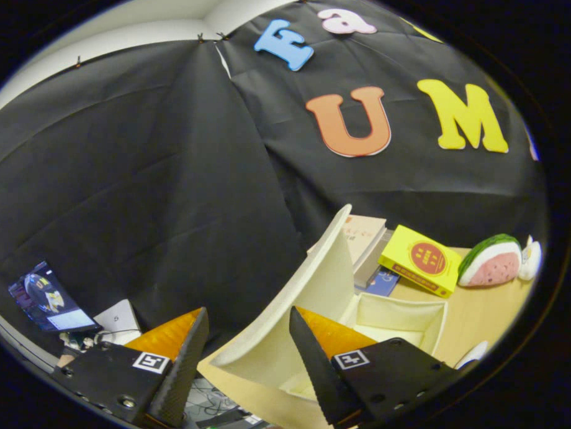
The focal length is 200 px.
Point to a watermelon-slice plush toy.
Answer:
(491, 261)

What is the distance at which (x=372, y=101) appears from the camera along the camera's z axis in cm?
60.1

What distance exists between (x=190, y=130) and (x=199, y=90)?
0.244m

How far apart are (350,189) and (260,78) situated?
75.6cm

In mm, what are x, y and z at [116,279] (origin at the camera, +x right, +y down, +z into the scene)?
(-646, 292, 529)

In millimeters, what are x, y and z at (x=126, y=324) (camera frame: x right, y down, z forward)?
(-547, 461, 433)

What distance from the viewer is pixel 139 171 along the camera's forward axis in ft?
1.835

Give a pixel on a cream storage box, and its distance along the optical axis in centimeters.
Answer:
(395,314), 32.1 centimeters

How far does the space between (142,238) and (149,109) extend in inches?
23.05

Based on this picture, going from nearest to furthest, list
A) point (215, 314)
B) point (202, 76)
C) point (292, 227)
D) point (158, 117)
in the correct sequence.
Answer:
point (158, 117) < point (202, 76) < point (215, 314) < point (292, 227)

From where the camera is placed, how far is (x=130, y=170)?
21.05 inches

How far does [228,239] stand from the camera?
32.58 inches

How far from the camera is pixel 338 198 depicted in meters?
0.875

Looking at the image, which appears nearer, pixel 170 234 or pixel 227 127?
pixel 170 234

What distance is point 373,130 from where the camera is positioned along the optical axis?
2.182ft

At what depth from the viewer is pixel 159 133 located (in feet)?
1.910

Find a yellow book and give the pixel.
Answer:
(420, 260)

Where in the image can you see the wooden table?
(476, 317)

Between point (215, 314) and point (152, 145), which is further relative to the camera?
point (215, 314)

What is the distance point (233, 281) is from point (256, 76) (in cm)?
117.3

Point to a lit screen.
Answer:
(48, 298)

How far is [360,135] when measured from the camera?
70.5cm
